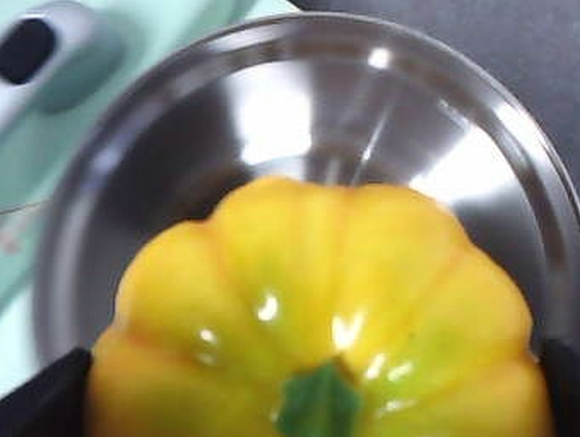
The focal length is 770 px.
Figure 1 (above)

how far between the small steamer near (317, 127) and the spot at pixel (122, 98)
Close to 0.058 m.
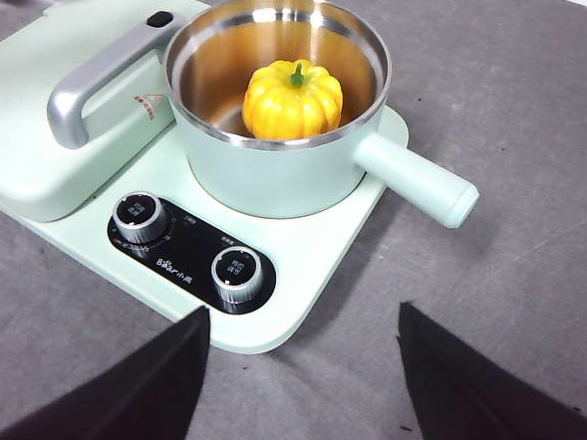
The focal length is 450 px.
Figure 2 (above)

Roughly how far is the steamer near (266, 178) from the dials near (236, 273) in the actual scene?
It's about 0.065 m.
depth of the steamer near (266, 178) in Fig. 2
Depth: 0.299 m.
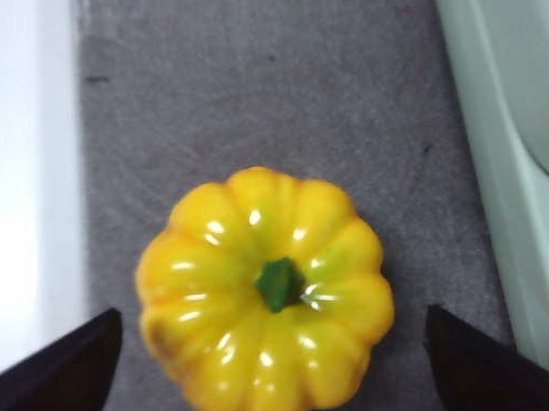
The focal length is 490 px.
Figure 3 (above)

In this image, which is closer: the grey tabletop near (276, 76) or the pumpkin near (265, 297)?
The pumpkin is nearer the lens.
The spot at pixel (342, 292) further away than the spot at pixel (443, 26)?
no
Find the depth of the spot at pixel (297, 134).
The camera is 0.206 m from the spot at pixel (297, 134).
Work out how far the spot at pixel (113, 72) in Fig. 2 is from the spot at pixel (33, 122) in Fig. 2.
That's roughly 0.075 m.
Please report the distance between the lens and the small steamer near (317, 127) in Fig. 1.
0.233 m or so.
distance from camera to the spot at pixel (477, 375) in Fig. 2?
Depth: 0.083 m.
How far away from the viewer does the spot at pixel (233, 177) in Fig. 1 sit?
Maybe 0.240 m.
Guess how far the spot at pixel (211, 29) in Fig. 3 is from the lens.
It's about 0.216 m away.
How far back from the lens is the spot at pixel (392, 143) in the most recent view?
It's about 0.207 m away.
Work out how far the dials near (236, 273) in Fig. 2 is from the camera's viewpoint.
Roughly 0.294 m.
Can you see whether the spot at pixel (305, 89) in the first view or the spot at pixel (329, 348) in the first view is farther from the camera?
Looks like the spot at pixel (305, 89) in the first view.
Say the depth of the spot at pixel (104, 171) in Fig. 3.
The spot at pixel (104, 171) in Fig. 3 sits about 0.198 m away.
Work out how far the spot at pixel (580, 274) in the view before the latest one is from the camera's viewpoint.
0.380 m or so.
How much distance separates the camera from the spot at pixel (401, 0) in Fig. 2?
Approximately 0.599 m.
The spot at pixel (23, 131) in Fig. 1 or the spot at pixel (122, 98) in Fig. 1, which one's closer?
I'd say the spot at pixel (122, 98) in Fig. 1.
